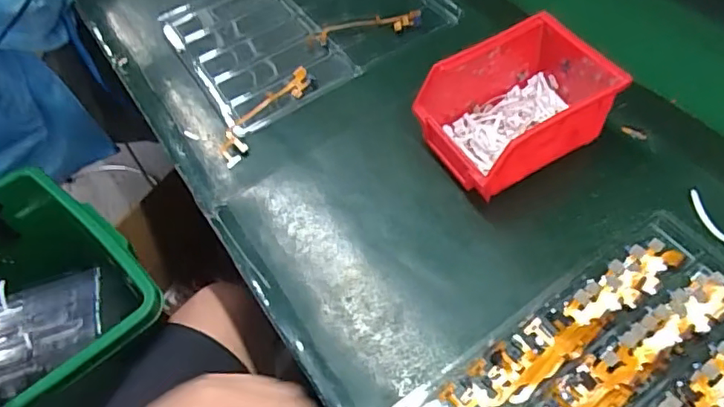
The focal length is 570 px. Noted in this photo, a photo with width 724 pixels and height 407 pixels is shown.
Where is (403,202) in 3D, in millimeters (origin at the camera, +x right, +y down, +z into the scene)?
(36, -2, 479)

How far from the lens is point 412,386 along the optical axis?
39.4cm

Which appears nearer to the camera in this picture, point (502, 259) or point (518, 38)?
point (502, 259)

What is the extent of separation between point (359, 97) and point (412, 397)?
0.290 metres

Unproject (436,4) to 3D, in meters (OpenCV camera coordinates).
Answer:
(0.087, -0.230, 0.645)

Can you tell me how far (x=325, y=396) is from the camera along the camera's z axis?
1.322ft

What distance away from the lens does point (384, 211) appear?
475mm

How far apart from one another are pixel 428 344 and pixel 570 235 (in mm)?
140

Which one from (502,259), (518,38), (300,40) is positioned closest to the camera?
(502,259)

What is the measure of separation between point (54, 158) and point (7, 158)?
7.4 centimetres

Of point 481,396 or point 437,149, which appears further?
point 437,149

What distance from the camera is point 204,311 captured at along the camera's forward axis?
0.692 meters

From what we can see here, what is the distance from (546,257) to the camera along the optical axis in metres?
0.432

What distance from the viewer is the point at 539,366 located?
388mm

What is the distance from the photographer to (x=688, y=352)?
1.252 feet

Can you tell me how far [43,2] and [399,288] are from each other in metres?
0.597

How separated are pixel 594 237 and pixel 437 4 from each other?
339mm

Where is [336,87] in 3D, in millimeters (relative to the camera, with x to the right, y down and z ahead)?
(-25, -117, 571)

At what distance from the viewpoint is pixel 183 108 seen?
1.942 feet

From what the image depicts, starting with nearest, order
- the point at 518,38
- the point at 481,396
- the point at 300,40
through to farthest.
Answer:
the point at 481,396 → the point at 518,38 → the point at 300,40

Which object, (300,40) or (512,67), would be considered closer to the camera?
(512,67)

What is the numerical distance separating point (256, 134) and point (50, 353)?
359 mm

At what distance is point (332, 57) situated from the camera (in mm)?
592
